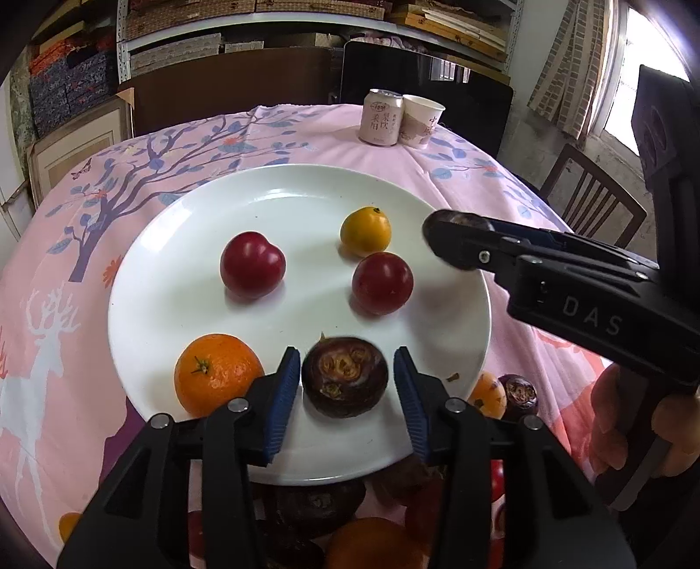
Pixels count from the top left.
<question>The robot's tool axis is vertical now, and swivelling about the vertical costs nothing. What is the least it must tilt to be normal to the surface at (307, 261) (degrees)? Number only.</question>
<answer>1</answer>
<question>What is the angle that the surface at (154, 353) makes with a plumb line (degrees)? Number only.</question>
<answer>50</answer>
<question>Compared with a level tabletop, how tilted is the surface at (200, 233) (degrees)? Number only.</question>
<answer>27</answer>
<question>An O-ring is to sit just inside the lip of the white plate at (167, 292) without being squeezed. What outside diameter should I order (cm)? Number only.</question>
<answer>24.2</answer>
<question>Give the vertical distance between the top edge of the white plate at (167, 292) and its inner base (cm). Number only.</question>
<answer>3.0</answer>
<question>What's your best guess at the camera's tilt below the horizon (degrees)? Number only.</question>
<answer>50</answer>
